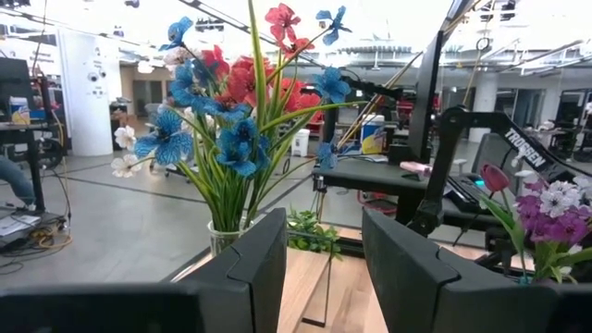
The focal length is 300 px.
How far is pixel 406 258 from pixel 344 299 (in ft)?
1.932

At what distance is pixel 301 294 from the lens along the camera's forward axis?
0.399 meters

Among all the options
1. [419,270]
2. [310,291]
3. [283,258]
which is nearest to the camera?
[419,270]

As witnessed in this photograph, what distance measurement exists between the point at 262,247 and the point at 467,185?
1122 mm

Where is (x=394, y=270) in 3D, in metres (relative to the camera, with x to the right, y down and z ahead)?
(0.025, 0.027, 0.078)

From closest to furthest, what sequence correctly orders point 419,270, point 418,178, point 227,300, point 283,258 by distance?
point 227,300
point 419,270
point 283,258
point 418,178

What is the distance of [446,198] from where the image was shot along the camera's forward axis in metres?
0.985

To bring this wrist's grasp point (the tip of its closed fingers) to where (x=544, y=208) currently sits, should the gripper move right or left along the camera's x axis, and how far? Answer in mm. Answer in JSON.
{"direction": "right", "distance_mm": 339}

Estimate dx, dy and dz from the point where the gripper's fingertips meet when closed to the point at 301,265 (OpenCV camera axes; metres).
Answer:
(-0.006, 0.129, 0.352)

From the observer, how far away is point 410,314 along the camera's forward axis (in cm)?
7.1

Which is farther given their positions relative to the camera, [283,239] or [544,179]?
[544,179]

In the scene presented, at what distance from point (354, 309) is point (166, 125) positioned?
1.724 feet

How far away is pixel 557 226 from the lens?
0.423 meters

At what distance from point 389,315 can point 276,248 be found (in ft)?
0.120

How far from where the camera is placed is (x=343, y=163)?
1.087 meters

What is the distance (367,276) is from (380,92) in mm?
610

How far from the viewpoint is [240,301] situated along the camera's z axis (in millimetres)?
51

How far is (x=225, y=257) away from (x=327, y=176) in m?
0.921

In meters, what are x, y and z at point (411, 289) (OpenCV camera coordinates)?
(0.026, 0.028, 0.070)

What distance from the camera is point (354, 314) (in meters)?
0.563

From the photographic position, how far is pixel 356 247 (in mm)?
761

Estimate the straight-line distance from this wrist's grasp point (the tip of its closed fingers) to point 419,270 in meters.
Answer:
0.047

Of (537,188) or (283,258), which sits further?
(537,188)

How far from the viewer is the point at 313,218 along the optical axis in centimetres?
69.1

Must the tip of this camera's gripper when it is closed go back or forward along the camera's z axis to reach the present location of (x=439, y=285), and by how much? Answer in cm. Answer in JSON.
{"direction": "back", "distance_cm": 5.1}

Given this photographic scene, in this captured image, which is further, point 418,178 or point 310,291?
point 418,178

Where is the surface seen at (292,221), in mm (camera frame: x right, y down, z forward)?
(-13, 119, 685)
